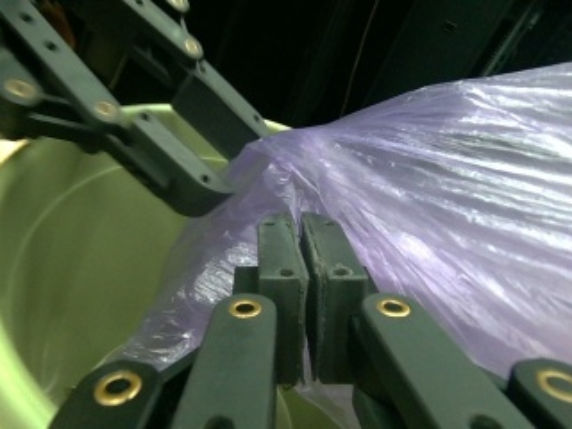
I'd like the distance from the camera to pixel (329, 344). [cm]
7.7 cm
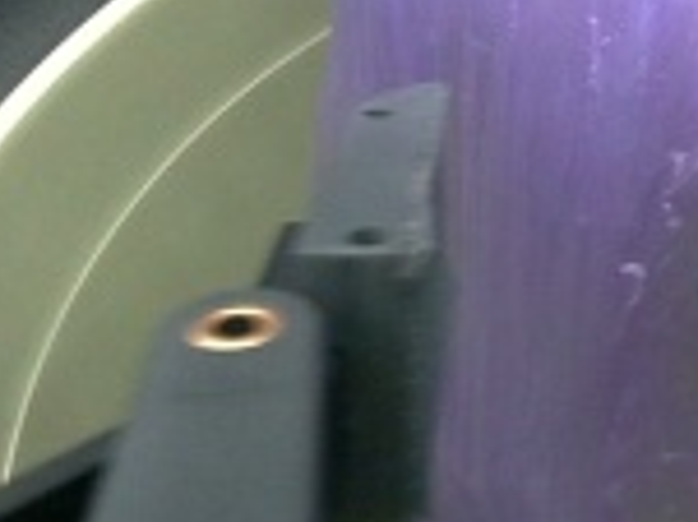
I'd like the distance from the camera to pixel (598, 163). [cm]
11.4 cm
